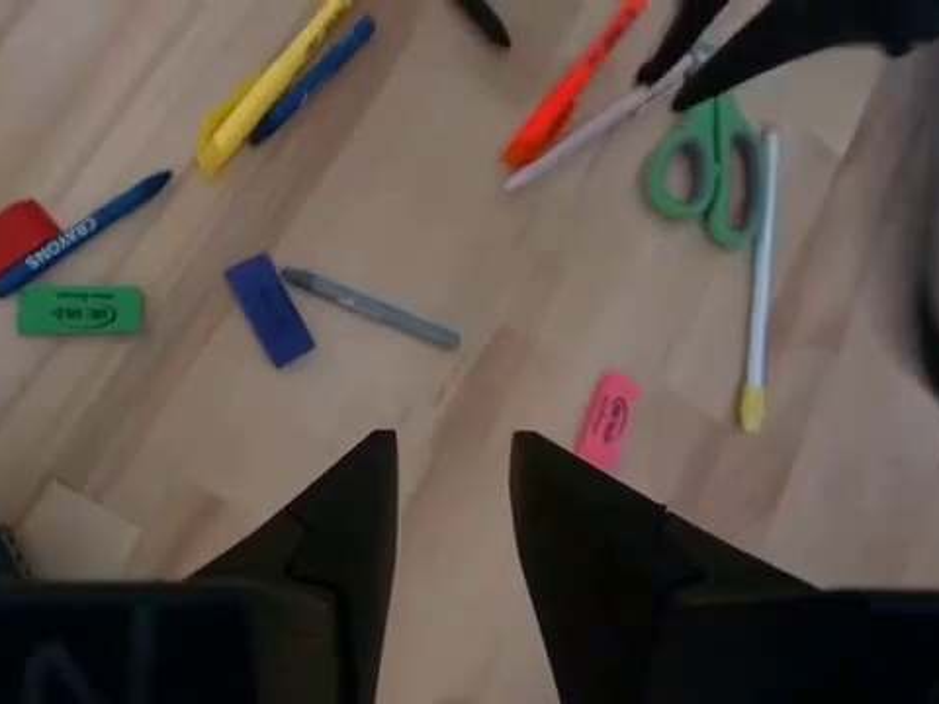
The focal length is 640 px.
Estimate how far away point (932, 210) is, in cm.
39.9
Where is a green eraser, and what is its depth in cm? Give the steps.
Pixel: (59, 309)
Edge pixels: (18, 309), (141, 309)
Size in pixels = 141 - 18 = 123 px
Actual size ≈ 4.8 cm
Distance = focal length * actual size / size in pixels = 640 * 4.8 / 123 = 25.0 cm
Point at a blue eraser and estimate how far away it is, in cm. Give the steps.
Pixel: (255, 282)
Edge pixels: (244, 260), (295, 359)
Size in pixels = sqrt((295 - 244)^2 + (359 - 260)^2) = 111 px
Actual size ≈ 5.0 cm
Distance = focal length * actual size / size in pixels = 640 * 5.0 / 111 = 28.8 cm
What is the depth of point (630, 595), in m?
0.064
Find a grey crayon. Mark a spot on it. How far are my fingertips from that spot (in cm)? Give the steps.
Where the fingertips would meet: pixel (463, 468), depth ≈ 11.0 cm
Grey crayon: pixel (312, 282), depth ≈ 28.8 cm
Forward = object depth - fingertip depth = 28.8 - 11.0 = 17.8 cm
Right of the fingertips ≈ -5.2 cm
Down from the fingertips ≈ -5.3 cm
Distance = sqrt(forward^2 + right^2 + down^2) = sqrt(17.8^2 + (-5.2)^2 + (-5.3)^2) = 19.3 cm
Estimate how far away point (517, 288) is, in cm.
31.9
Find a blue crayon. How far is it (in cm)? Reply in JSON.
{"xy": [42, 261], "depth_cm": 25.9}
